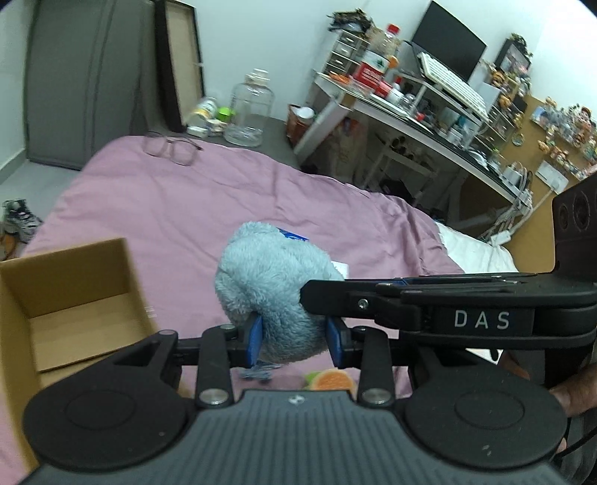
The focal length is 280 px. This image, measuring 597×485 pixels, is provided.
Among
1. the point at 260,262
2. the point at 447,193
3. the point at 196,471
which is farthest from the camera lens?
the point at 447,193

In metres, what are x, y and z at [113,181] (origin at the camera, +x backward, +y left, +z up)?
(-0.405, 0.321, 0.118)

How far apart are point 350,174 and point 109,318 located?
97.0cm

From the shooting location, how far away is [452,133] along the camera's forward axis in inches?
34.82

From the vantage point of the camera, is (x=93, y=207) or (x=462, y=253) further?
(x=462, y=253)

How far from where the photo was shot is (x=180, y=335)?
28.7 centimetres

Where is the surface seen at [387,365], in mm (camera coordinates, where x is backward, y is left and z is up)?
(-74, -27, -34)

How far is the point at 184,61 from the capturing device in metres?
0.71

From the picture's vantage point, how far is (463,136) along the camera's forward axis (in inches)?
37.43

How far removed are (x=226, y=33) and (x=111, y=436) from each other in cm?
115.1

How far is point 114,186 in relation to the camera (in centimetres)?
40.0

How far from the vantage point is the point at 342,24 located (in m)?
0.72

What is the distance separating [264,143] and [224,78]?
395mm

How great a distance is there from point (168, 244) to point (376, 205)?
0.52 m

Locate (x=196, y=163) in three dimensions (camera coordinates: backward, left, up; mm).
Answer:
(-533, 206, 176)

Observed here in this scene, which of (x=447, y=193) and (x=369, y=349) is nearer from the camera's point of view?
(x=369, y=349)

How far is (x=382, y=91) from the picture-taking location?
2.547ft

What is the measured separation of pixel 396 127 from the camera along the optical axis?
0.66 meters

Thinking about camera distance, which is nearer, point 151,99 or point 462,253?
point 151,99

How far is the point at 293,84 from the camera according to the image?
37.89 inches

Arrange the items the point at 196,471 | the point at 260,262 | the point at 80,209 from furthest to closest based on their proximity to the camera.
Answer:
the point at 80,209
the point at 260,262
the point at 196,471

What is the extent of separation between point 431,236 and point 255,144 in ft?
1.84

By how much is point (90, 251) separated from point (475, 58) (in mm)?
1433
